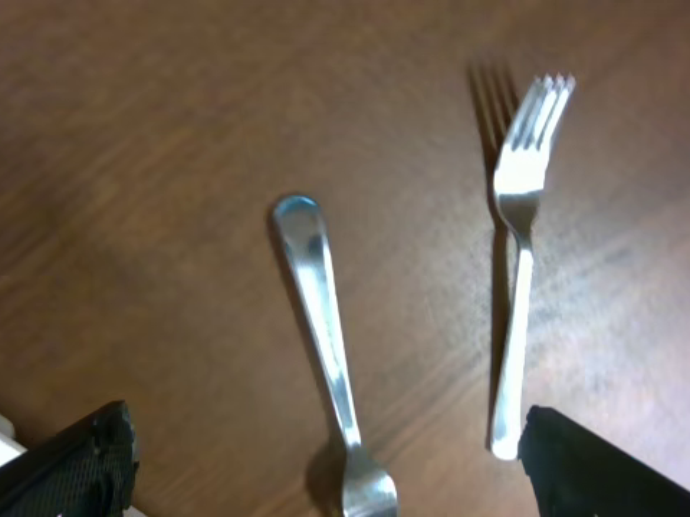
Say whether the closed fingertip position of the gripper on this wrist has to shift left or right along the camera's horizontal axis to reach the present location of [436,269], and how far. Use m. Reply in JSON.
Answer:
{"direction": "right", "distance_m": 0.046}

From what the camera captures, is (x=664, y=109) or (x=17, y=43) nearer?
(x=17, y=43)

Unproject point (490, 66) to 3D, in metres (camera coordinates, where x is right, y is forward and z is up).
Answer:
(0.063, 0.203, 0.083)

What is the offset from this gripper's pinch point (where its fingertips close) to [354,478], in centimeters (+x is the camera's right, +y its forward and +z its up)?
(0.8, 12.4, -6.9)

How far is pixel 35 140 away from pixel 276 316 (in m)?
0.112

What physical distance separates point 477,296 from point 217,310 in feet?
0.400

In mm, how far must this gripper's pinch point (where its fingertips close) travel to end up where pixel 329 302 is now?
110

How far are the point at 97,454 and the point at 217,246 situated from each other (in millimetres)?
116

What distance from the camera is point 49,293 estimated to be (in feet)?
0.565

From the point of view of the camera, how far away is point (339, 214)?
0.198 meters

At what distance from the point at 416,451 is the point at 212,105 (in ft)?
0.620

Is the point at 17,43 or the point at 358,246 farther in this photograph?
the point at 358,246

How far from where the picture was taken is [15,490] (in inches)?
2.31

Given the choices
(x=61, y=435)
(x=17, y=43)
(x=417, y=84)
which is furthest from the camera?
(x=417, y=84)

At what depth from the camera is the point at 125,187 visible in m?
0.172

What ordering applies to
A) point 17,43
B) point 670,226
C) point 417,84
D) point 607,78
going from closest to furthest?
point 17,43
point 417,84
point 607,78
point 670,226

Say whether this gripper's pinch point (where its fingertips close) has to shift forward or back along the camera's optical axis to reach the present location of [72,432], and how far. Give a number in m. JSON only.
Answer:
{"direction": "back", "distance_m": 0.020}

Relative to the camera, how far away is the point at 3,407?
6.93 inches

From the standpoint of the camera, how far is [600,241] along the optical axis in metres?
0.242

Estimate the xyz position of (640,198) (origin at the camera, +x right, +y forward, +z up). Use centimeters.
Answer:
(15.1, 24.3, 3.1)

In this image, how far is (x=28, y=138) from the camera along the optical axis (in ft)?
0.522

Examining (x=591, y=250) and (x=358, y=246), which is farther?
(x=591, y=250)

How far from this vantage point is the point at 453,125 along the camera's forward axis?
20.4 cm

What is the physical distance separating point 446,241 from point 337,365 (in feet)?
0.247

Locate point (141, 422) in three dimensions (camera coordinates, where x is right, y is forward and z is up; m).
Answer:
(-0.086, 0.193, -0.070)

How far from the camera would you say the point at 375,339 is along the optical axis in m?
0.216

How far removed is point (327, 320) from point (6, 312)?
12.5 cm
